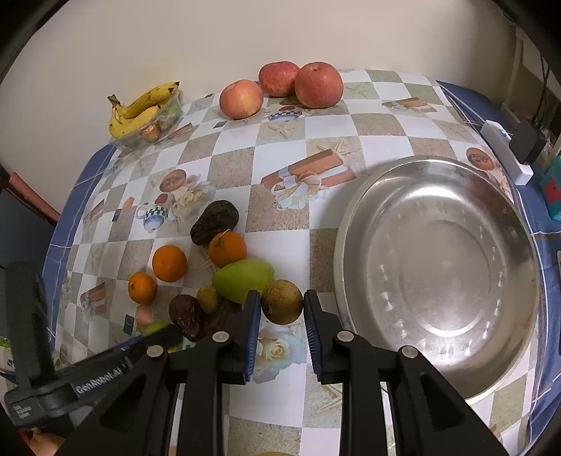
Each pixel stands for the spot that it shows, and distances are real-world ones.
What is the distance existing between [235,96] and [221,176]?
0.140 metres

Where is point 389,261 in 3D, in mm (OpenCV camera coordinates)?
(99, 18, 175)

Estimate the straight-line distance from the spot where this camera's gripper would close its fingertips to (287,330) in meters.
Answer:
0.058

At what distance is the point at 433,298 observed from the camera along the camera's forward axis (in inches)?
5.94

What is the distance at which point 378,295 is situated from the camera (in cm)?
16.6

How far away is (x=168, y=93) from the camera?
311mm

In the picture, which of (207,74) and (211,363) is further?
(207,74)

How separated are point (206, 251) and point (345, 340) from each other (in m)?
0.185

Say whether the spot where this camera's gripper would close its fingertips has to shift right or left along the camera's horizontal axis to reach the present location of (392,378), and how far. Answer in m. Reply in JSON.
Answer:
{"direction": "right", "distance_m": 0.043}

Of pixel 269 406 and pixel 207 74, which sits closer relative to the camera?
pixel 269 406

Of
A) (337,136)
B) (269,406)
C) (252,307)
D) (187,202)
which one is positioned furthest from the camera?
(187,202)

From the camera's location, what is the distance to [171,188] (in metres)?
0.283

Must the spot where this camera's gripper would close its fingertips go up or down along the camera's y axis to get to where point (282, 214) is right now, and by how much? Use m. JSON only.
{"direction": "up", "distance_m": 0.064}

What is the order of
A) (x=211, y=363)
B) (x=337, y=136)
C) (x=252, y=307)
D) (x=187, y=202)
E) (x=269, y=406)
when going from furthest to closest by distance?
(x=187, y=202)
(x=337, y=136)
(x=269, y=406)
(x=252, y=307)
(x=211, y=363)

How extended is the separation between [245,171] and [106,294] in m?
0.273

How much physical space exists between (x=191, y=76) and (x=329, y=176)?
41.9cm

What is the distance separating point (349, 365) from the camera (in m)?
0.064

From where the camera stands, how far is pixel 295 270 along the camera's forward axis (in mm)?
194

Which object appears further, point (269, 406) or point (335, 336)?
point (269, 406)

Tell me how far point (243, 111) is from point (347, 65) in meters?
0.255

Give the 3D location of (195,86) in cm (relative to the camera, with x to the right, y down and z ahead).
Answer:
(-19.6, -36.3, 38.1)

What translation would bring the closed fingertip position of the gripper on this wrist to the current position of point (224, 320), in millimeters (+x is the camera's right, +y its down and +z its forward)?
(-46, 28, 34)

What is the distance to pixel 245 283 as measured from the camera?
163 millimetres

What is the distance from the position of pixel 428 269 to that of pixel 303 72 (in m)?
0.305

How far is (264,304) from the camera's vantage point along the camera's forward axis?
0.120 metres

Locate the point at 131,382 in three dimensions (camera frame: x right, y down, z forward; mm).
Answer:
(-50, 48, 48)

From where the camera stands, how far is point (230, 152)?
275mm
